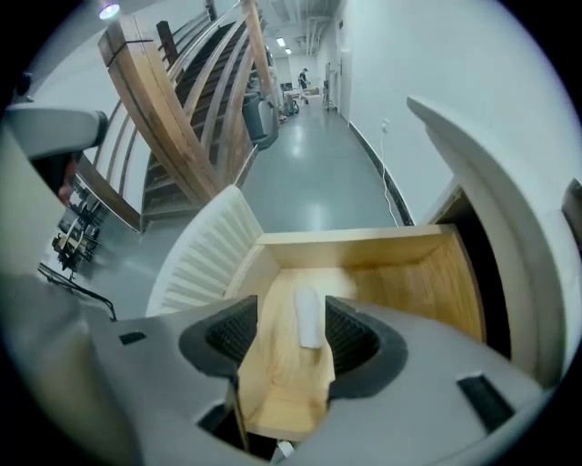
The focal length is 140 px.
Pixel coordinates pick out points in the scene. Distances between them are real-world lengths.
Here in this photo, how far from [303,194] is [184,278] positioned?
3.540 feet

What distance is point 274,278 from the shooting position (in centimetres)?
23.6

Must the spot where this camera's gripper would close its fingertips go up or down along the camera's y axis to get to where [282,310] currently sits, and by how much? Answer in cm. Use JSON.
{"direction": "down", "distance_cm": 8.0}

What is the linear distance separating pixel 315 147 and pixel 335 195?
85.2cm

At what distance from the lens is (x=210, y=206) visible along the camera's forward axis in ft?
0.37

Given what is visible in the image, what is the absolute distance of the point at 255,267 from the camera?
0.17 metres

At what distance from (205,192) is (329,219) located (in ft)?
2.56

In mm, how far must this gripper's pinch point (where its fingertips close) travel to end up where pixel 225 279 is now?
73

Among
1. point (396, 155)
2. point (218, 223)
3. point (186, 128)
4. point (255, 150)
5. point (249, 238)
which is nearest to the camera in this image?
point (218, 223)

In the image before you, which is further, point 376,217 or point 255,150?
point 255,150

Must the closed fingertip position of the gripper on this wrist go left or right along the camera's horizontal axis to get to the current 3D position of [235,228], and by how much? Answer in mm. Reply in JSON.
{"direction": "left", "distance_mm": 49}

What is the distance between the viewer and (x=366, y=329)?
60 mm

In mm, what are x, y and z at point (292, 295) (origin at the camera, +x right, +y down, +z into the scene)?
(2, 110, 222)

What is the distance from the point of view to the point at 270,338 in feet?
0.62

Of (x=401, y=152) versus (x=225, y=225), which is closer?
(x=225, y=225)

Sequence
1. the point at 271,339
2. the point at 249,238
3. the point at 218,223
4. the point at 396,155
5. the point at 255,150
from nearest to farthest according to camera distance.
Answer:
the point at 218,223 < the point at 249,238 < the point at 271,339 < the point at 396,155 < the point at 255,150

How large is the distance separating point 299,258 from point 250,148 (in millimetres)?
1639

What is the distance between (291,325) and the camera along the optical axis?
196 mm

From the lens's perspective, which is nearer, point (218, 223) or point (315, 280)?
point (218, 223)

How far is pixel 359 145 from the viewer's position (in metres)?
1.45

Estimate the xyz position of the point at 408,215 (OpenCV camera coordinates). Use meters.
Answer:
(0.777, -0.106, 0.744)

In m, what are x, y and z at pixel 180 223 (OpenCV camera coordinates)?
(-1.103, -0.078, 1.154)

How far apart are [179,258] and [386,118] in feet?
4.92

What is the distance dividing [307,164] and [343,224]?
0.79 metres

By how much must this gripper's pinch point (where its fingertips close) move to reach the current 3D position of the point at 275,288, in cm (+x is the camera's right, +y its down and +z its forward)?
(-2.2, 5.0, 12.7)

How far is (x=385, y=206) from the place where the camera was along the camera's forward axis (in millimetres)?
916

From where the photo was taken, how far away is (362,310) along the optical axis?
0.252 feet
